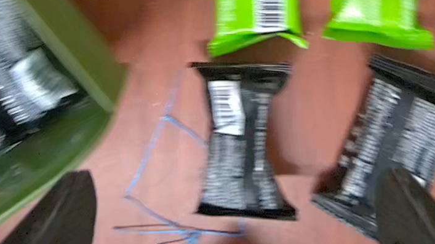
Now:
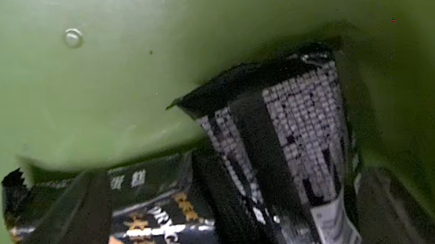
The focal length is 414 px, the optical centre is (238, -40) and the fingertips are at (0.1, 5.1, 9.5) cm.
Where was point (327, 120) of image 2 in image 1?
[10, 12]
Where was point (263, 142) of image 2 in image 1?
out of view
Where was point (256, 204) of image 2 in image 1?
out of view
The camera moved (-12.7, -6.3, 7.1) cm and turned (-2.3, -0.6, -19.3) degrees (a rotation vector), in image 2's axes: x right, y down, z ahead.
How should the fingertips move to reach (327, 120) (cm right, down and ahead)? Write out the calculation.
Match in image 1: (10, 12)
Lens distortion: small
Corrected for the turn = (10, 12) rotated by (2.3, 0.6, 19.3) degrees = (14, -82)
Parallax in x = 14 - 327 = -313 px
Pixels from centre = 14 - 238 = -224 px
Depth = (focal length * move right - pixels from centre * move ahead) / parallax = (414 * (-12.7) - (-224) * 7.1) / (-313) = (-5257.8 - (-1590.4)) / (-313) = -3667.4 / (-313) = 11.7 cm
Right of the camera ~ 2.5 cm
Down from the camera ~ 4.2 cm
From the fingertips = (right, down, depth) - fingertips = (2.5, 4.2, 11.7) - (0.1, 5.1, 9.5) = (2.4, -0.9, 2.2) cm
Would the fingertips close on that exact spot? no
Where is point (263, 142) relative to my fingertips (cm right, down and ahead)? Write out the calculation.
Match in image 1: out of view, so can't triangulate
Estimated depth ~ 11.8 cm
Right of the camera ~ 0.7 cm
Down from the camera ~ 4.9 cm
From the fingertips = (right, down, depth) - fingertips = (0.7, 4.9, 11.8) - (0.1, 5.1, 9.5) = (0.6, -0.2, 2.3) cm
Would the fingertips close on that exact spot? no
